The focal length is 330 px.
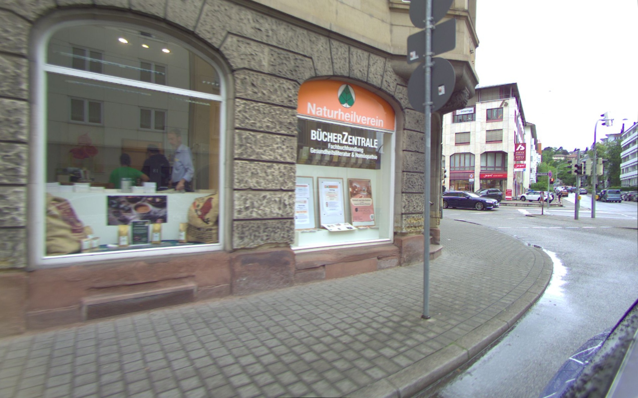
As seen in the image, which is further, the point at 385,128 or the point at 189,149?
the point at 385,128

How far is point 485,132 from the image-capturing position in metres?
48.3

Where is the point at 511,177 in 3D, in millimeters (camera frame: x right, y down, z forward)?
(27707, -2374, 46391)

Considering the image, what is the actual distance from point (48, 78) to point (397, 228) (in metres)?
5.48

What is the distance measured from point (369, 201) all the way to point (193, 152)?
3.33 meters

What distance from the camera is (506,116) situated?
1842 inches

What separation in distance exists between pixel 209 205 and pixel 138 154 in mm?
6113

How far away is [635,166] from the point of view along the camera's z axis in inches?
3013

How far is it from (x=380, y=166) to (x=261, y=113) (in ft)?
10.3

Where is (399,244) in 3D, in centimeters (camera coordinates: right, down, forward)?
(161, 90, 624)

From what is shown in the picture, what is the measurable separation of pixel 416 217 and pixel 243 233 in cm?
355

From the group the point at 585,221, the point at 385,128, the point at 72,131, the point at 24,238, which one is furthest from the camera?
the point at 585,221

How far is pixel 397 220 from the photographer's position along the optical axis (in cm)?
626

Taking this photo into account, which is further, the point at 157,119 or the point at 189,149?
the point at 157,119

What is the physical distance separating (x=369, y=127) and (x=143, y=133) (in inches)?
217

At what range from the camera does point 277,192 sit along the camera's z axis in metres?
4.61

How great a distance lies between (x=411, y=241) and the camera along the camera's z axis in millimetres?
6258

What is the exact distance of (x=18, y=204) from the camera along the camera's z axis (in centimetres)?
307

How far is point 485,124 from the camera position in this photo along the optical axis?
48.3 m

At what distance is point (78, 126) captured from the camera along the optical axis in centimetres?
722

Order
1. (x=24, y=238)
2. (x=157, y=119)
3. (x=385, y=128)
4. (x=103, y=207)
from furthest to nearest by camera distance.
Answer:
(x=157, y=119)
(x=385, y=128)
(x=103, y=207)
(x=24, y=238)

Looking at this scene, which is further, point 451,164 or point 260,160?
point 451,164

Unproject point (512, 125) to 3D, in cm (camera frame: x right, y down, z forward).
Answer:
(2776, -950, 4635)
